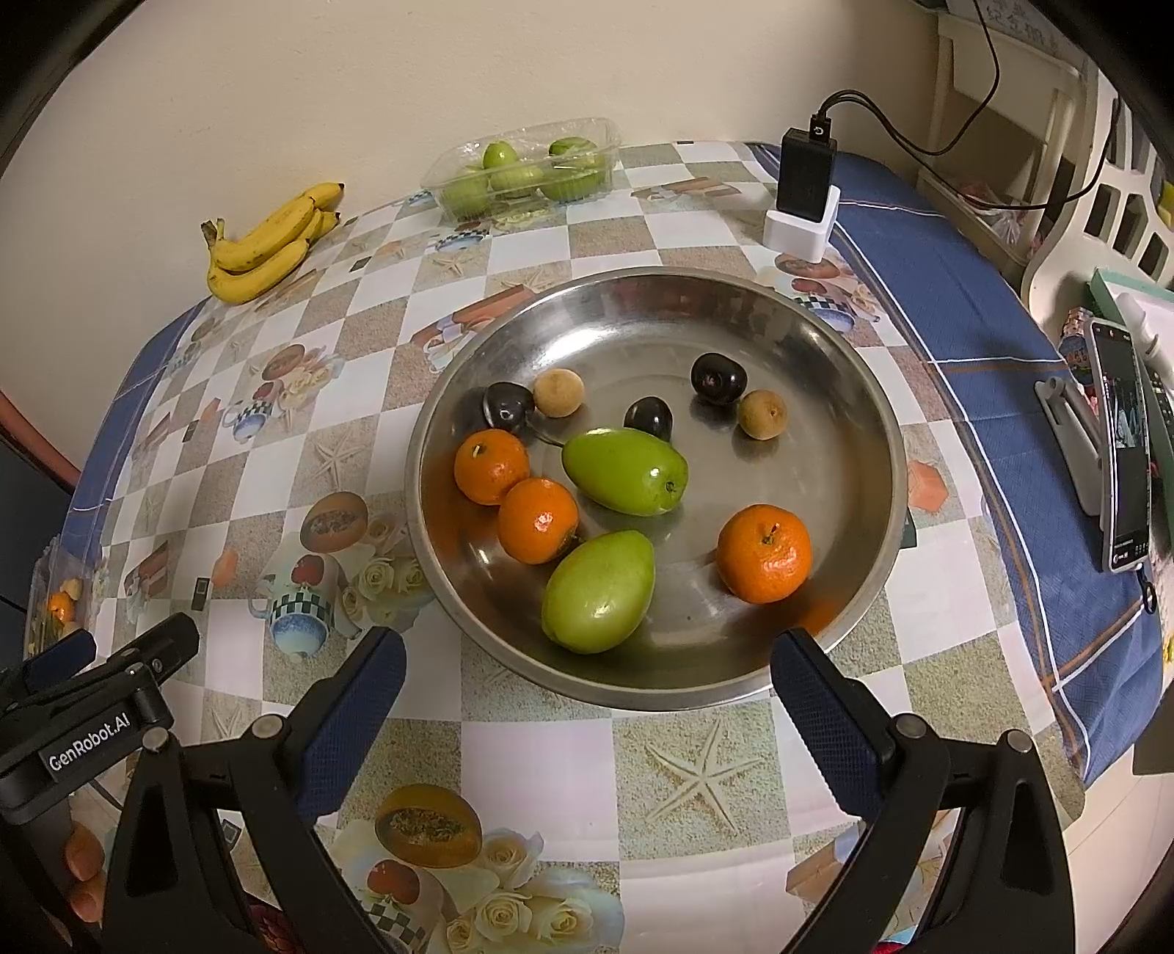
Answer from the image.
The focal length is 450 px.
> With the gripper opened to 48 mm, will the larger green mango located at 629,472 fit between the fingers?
Yes.
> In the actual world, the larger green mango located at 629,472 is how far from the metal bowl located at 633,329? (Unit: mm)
About 117 mm.
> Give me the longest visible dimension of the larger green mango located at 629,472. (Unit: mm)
About 56 mm.
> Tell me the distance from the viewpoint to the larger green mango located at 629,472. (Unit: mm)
About 184 mm.
